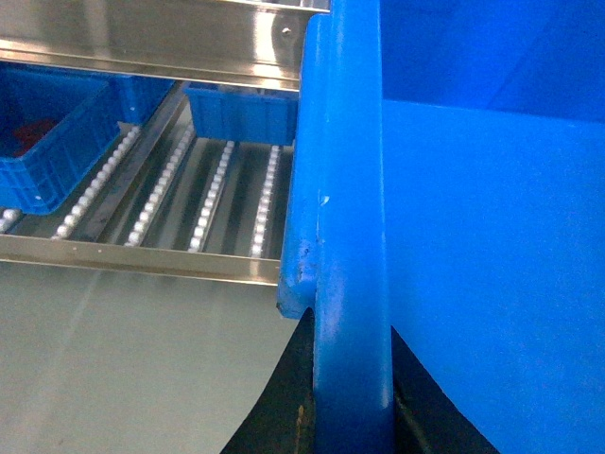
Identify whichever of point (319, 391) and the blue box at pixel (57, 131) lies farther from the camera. the blue box at pixel (57, 131)
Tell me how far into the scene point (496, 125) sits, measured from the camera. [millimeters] 297 mm
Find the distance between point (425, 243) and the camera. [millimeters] 261 mm
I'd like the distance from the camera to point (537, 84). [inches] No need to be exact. 11 in
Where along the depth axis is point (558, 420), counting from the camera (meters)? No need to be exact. 0.22 m
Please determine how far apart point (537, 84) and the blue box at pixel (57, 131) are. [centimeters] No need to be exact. 99 cm
